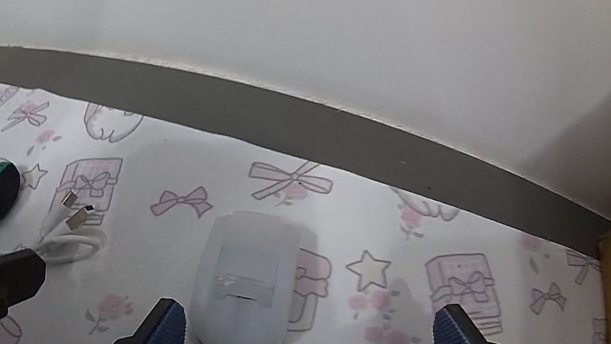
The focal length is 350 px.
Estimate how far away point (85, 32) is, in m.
0.204
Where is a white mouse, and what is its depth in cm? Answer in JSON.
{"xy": [248, 264], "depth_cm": 12.8}
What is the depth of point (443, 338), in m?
0.105
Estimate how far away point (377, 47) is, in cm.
16.7
